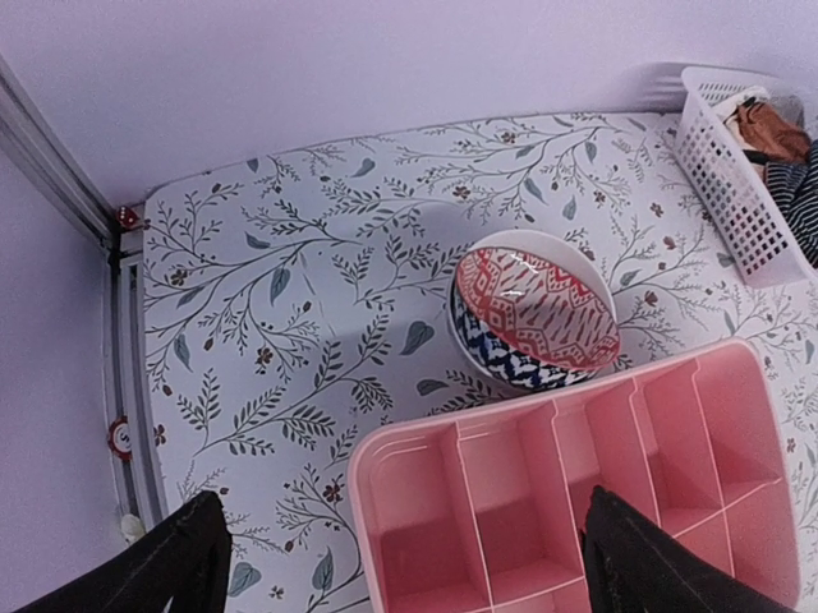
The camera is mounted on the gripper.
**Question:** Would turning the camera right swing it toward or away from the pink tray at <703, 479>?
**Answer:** toward

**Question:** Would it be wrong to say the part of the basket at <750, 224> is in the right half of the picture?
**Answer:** no

